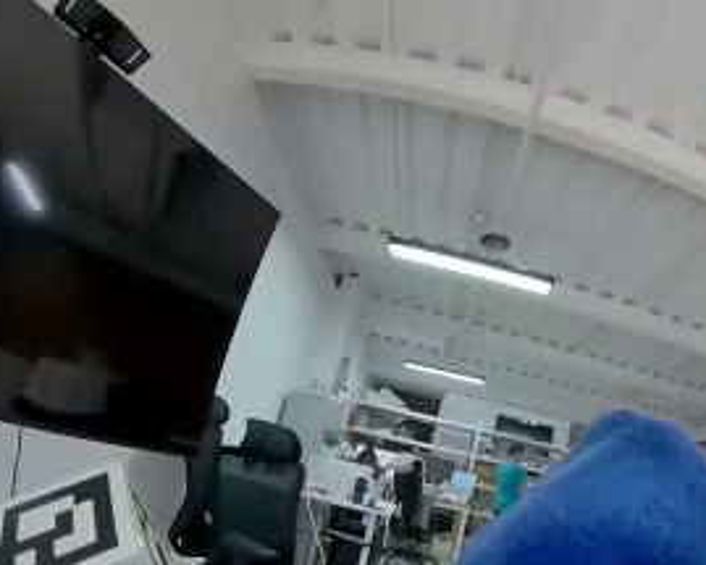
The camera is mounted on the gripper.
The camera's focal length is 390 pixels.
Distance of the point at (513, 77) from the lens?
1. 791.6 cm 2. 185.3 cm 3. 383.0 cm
2. 185.3 cm
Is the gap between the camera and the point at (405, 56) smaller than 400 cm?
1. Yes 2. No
1. Yes
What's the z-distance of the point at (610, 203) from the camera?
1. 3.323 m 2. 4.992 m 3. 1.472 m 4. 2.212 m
4. 2.212 m
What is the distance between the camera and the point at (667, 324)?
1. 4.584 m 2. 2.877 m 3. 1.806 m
2. 2.877 m
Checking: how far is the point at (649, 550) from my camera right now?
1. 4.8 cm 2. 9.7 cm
1. 4.8 cm
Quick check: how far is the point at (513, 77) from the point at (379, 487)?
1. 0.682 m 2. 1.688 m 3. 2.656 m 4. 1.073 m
3. 2.656 m
